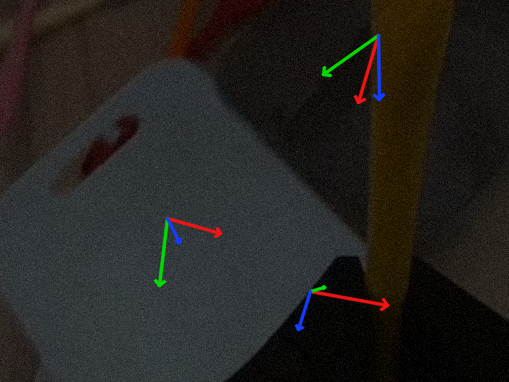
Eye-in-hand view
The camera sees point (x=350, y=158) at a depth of 0.35 m.
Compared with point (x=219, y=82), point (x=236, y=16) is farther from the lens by 0.11 m.
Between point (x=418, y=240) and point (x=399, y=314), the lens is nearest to point (x=399, y=314).
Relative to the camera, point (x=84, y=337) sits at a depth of 0.33 m.
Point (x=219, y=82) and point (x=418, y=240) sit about 0.13 m from each other.
